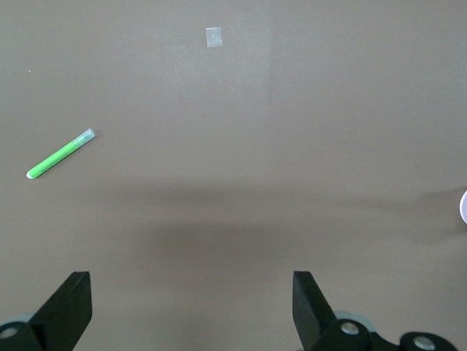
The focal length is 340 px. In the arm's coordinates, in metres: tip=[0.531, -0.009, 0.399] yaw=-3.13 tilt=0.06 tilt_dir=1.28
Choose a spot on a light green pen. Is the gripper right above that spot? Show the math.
Light green pen: at (88, 136)
Going straight down, the gripper lands at: (212, 152)
Offset right in the image ≈ -0.201 m
Offset up in the image ≈ 0.030 m
Image right, in the arm's axes = (cos(yaw), sin(yaw)) = (cos(-3.13), sin(-3.13)) = (-1.000, -0.012)
Image up, in the arm's axes = (-sin(yaw), cos(yaw)) = (0.012, -1.000)
Move = offset right * image right + offset up * image up = -0.201 * (-1.000, -0.012) + 0.030 * (0.012, -1.000) = (0.201, -0.028) m
New position = tip + move = (0.531, -0.009) + (0.201, -0.028) = (0.732, -0.037) m
Length of the move = sqrt(0.201^2 + (-0.028)^2) = 0.203 m
Lined up (within 0.02 m)? 0.203 >= 0.02, so no
